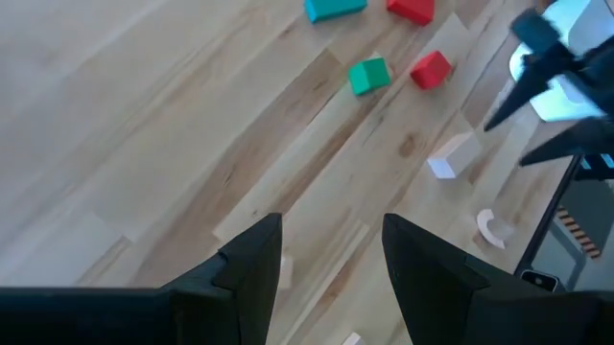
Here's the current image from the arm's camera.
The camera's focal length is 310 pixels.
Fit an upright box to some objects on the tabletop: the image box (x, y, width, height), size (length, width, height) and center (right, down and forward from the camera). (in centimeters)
teal block: [349, 58, 42, 38]; [3.6, 3.1, 3.0]; [6.8, -10.7, 35.2] cm
red block: [411, 51, 41, 39]; [3.5, 3.4, 3.0]; [15.1, -12.6, 38.5] cm
white block: [428, 132, 54, 47]; [6.3, 3.3, 2.8]; [18.6, -2.2, 39.4] cm

